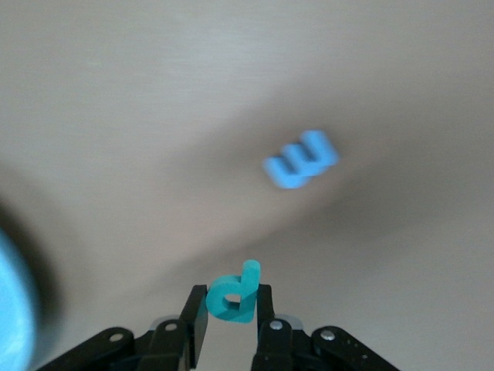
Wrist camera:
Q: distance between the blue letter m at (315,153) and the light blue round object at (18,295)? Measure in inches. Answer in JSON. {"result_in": 8.3}
